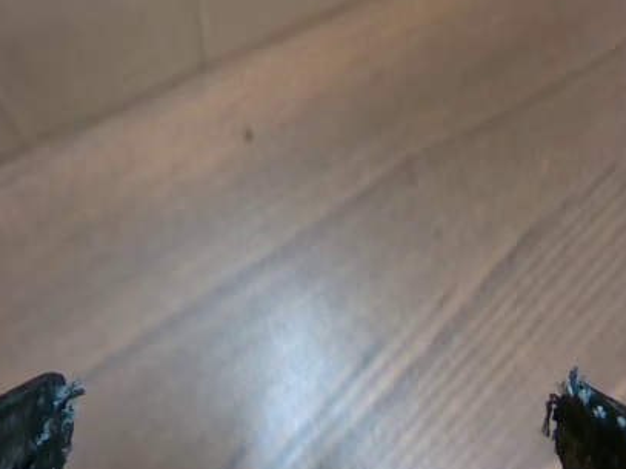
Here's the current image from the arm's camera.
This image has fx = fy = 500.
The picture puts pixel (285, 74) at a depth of 16.3 inches.
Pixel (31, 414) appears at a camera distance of 3.3 inches.
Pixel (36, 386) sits 3.4 inches from the camera.
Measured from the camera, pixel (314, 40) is 17.0 inches away.
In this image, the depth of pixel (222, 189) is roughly 14.3 inches.
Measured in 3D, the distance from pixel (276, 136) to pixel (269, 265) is 4.2 inches.
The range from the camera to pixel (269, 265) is 13.5 inches.
